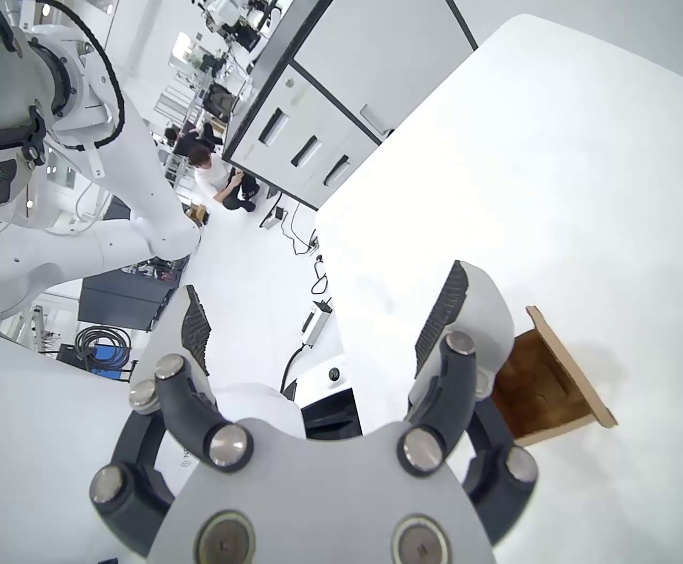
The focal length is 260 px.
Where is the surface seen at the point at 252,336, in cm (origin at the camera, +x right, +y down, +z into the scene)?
(-66.1, 56.5, 236.7)

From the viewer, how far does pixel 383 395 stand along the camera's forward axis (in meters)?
0.410

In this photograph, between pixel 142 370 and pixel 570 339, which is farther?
pixel 570 339

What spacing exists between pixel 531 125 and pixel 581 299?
26.1cm

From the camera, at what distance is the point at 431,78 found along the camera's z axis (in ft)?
2.343

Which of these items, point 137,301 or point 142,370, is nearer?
point 142,370

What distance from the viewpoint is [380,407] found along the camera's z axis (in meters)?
0.408

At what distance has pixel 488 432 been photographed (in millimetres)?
76

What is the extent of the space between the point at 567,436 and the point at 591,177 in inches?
11.62

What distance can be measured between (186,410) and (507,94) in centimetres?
56.8

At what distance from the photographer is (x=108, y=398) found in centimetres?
31.8

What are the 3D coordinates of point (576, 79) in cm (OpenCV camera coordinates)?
(35.9, -27.7, 30.8)

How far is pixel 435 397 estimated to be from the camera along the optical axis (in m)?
0.065

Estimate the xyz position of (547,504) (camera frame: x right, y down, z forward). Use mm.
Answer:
(231, 233, 227)

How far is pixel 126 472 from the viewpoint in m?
0.063

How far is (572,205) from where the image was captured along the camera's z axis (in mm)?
284

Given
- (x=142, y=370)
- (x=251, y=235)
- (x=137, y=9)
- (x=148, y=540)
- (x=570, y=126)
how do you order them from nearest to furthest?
1. (x=148, y=540)
2. (x=142, y=370)
3. (x=570, y=126)
4. (x=251, y=235)
5. (x=137, y=9)

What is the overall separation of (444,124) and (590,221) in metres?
0.306

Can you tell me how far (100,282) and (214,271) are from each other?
273.3cm

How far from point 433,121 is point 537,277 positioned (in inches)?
14.16

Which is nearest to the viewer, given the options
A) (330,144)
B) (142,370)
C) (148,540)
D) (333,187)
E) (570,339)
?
(148,540)

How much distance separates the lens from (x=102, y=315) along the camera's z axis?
198.01 inches

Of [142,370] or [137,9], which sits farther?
[137,9]
